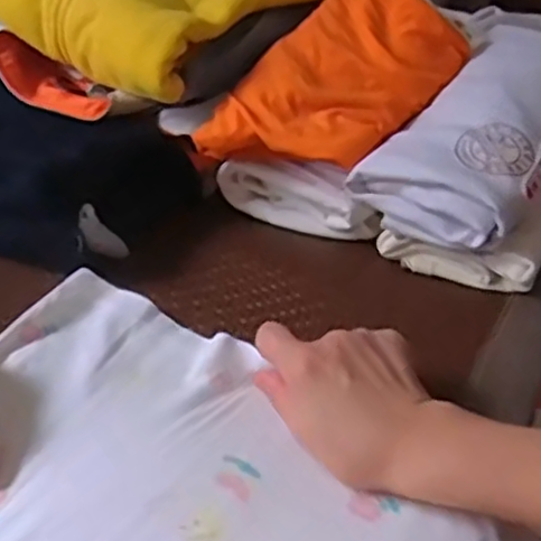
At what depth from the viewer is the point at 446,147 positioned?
21.38 inches

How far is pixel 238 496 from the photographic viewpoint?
0.419m

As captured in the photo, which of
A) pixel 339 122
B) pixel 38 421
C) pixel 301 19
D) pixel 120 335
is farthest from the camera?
pixel 301 19

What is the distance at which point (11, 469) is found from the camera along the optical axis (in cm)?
43.5

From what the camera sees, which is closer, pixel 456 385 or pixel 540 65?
pixel 456 385

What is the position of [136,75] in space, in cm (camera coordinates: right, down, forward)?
(-10.6, -15.4, 60.0)

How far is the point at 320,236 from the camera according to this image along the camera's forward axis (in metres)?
0.615

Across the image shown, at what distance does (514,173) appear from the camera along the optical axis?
52.1 cm

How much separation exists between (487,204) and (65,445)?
0.301 m

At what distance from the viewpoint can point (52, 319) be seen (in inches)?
20.63

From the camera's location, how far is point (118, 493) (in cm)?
42.4

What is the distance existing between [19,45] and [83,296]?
10.91 inches

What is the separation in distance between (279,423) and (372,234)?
20.8cm

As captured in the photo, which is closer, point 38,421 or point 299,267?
point 38,421

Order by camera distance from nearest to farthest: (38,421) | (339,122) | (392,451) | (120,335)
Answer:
(392,451), (38,421), (120,335), (339,122)

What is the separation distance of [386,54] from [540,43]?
134 millimetres

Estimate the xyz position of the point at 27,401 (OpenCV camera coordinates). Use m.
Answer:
(-0.145, 0.078, 0.470)

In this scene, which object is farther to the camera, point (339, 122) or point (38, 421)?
point (339, 122)

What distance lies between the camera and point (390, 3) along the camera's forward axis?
64.1 centimetres

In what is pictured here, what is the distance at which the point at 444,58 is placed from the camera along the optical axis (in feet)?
2.067

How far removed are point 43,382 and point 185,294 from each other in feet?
0.412

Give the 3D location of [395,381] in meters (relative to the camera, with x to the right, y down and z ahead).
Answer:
(0.071, 0.062, 0.431)

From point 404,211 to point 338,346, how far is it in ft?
0.481
